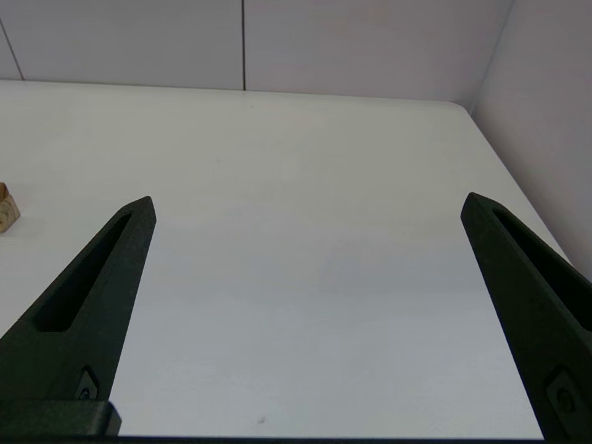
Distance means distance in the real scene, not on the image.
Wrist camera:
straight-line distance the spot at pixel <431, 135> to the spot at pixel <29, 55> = 64.7 cm
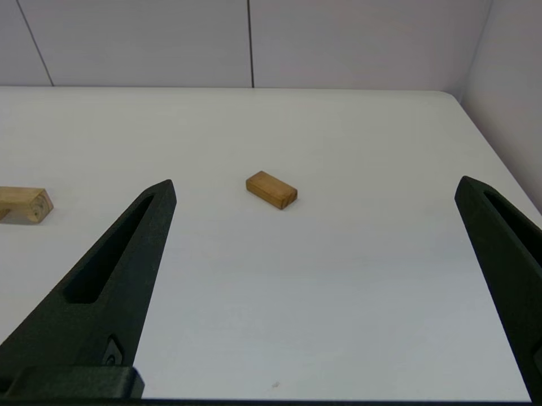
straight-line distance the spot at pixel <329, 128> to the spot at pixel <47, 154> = 41.3 cm
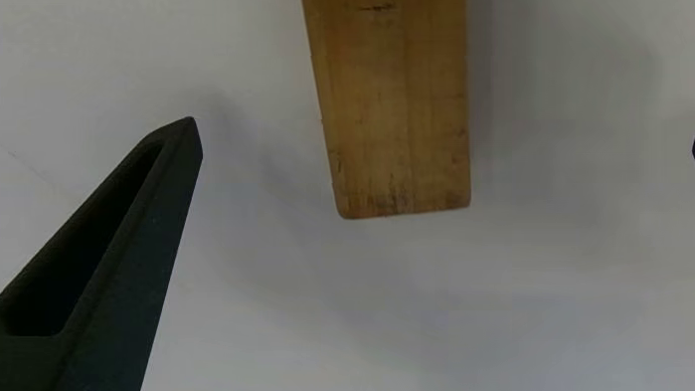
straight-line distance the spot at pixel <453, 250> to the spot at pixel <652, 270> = 5.4 cm
